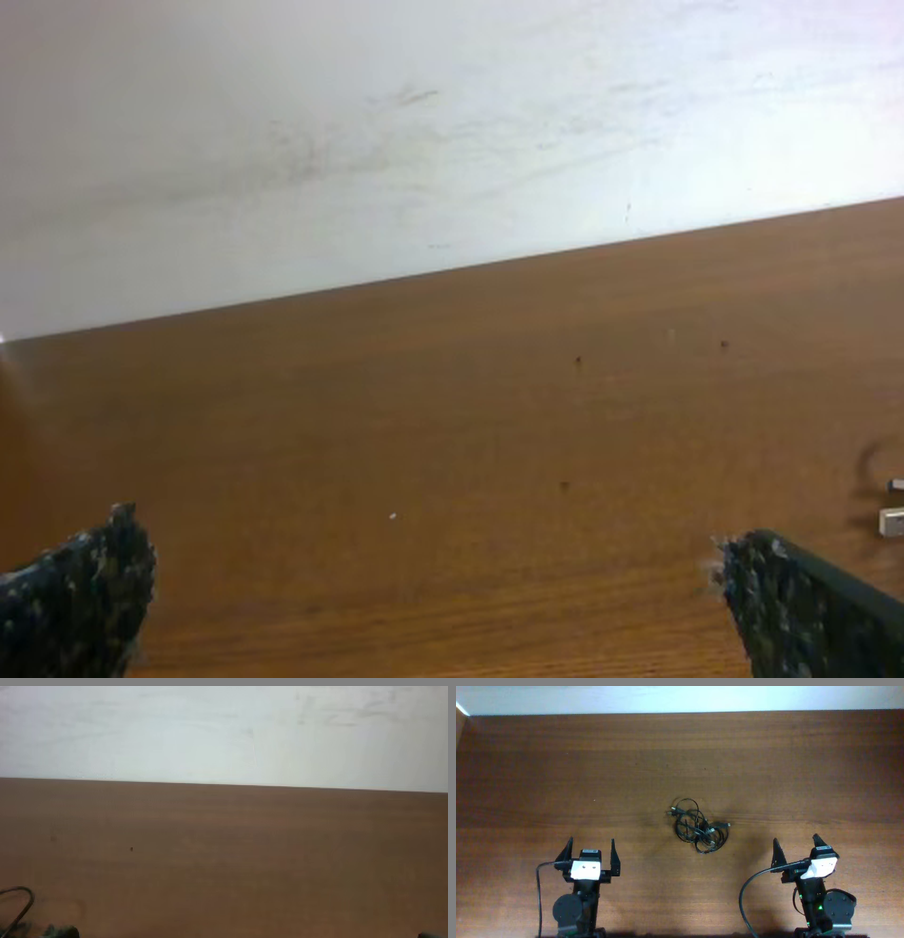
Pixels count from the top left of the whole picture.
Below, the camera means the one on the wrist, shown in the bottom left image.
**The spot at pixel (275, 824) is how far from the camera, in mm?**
502 mm.

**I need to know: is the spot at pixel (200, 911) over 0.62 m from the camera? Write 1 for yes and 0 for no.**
0

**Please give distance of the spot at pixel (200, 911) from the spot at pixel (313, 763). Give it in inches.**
14.1 in.

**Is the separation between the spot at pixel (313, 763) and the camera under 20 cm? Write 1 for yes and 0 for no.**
0

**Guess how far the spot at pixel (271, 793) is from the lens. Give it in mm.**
598 mm.

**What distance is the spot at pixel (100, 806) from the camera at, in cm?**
58.3 cm.

